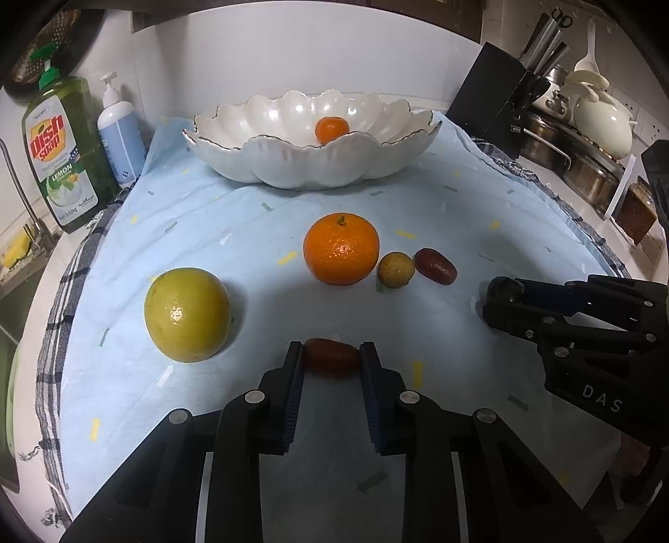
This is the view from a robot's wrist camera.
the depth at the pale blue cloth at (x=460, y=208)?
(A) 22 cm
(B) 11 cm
(A) 22 cm
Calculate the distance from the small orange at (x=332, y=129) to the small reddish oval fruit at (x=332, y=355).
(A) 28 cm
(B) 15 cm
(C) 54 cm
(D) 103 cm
(A) 28 cm
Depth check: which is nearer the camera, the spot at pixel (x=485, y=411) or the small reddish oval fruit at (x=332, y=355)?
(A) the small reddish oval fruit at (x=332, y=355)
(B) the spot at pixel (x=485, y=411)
(B) the spot at pixel (x=485, y=411)
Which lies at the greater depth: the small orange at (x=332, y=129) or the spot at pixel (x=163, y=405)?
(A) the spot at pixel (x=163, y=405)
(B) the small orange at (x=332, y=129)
(B) the small orange at (x=332, y=129)
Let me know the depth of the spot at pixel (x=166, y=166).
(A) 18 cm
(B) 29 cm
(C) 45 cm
(B) 29 cm
